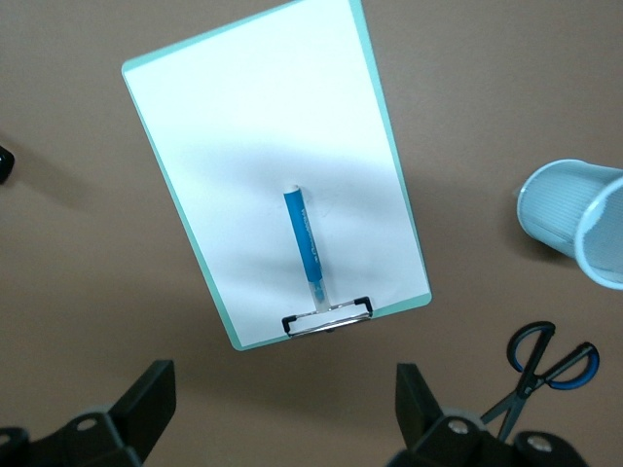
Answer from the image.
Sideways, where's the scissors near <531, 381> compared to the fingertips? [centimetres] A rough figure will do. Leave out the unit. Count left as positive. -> -25
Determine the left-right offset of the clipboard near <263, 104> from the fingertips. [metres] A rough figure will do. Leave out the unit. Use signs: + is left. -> 0.03
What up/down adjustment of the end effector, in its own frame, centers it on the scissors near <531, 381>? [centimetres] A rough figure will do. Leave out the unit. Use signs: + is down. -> 13
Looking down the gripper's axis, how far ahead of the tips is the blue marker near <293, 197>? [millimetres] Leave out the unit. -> 199
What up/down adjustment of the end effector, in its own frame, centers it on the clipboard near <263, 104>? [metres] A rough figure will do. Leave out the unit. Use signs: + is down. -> -0.16
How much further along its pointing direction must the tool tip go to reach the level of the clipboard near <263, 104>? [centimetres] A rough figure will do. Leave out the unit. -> 20
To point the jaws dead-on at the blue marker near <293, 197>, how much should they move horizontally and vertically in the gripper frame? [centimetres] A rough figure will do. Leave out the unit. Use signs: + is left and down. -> [1, -7]
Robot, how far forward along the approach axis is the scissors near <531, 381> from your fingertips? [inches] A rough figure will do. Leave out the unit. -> 9
